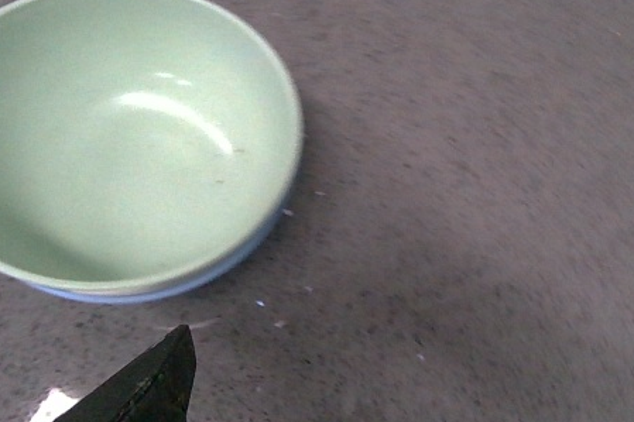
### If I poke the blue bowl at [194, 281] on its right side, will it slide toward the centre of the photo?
no

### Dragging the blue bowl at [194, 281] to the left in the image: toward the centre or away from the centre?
away from the centre

